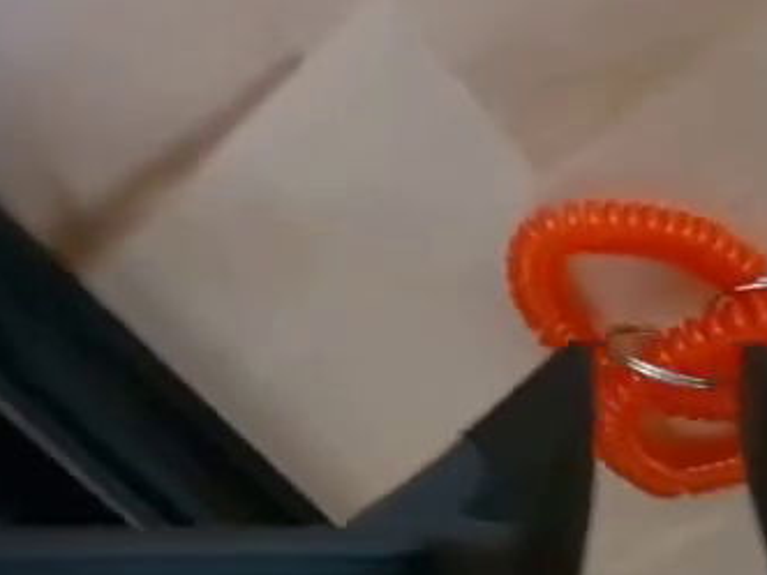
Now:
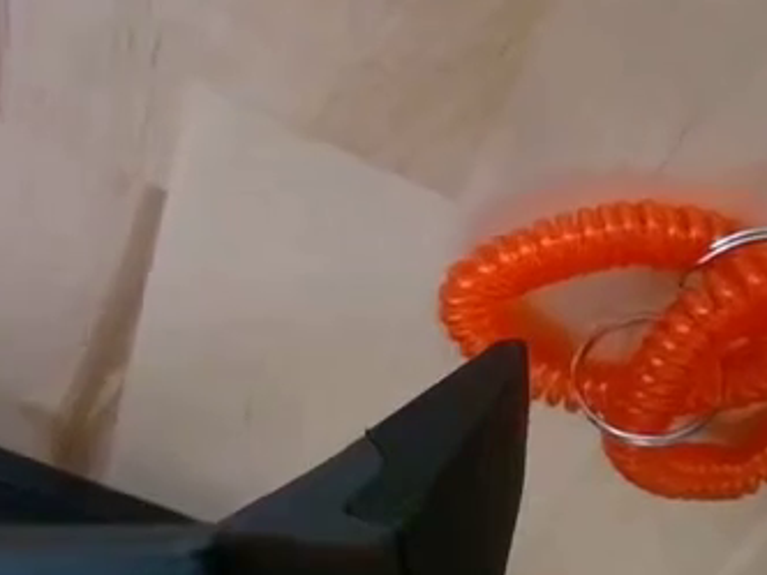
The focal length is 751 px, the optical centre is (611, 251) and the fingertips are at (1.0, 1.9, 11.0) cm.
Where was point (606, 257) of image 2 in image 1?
[657, 250]
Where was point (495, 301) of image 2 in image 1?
[548, 255]
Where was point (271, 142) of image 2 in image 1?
[418, 65]
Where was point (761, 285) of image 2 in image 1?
out of view
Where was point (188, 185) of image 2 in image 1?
[323, 67]
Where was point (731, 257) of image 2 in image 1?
[754, 293]
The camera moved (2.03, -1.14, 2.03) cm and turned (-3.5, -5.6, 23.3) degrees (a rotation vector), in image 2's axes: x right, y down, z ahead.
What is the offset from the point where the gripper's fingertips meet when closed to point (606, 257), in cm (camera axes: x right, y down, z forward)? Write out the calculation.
Match in image 1: (657, 250)
Lens distortion: small
With the camera's turn undone = (657, 250) rotated by (3.5, 5.6, -23.3) degrees = (716, 172)
Parallax in x = 716 - 606 = 110 px
Pixels from centre = 716 - 611 = 105 px
Depth = (focal length * move right - pixels from centre * move ahead) / parallax = (751 * 2.03 - 105 * 2.03) / 110 = (1524.53 - 213.15) / 110 = 1311.38 / 110 = 11.9 cm
Right of the camera = (x - centre x) * depth / focal length = (606 - 611) * 11.9 / 751 = -0.1 cm
Down from the camera = (y - centre y) * depth / focal length = (257 - 251) * 11.9 / 751 = 0.1 cm
From the fingertips = (right, down, depth) - fingertips = (-0.1, 0.1, 11.9) - (1.0, 1.9, 11.0) = (-1.1, -1.8, 0.9) cm
Is that point where the fingertips would close? no
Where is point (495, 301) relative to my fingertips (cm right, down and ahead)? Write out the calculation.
Match in image 1: (548, 255)
Lens distortion: small
With the camera's turn undone = (548, 255) rotated by (3.5, 5.6, -23.3) degrees = (617, 220)
Parallax in x = 617 - 495 = 122 px
Pixels from centre = 617 - 611 = 6 px
Depth = (focal length * move right - pixels from centre * move ahead) / parallax = (751 * 2.03 - 6 * 2.03) / 122 = (1524.53 - 12.18) / 122 = 1512.35 / 122 = 12.4 cm
Right of the camera = (x - centre x) * depth / focal length = (495 - 611) * 12.4 / 751 = -1.9 cm
Down from the camera = (y - centre y) * depth / focal length = (301 - 251) * 12.4 / 751 = 0.8 cm
From the fingertips = (right, down, depth) - fingertips = (-1.9, 0.8, 12.4) - (1.0, 1.9, 11.0) = (-2.9, -1.1, 1.4) cm
Is that point where the fingertips would close? no
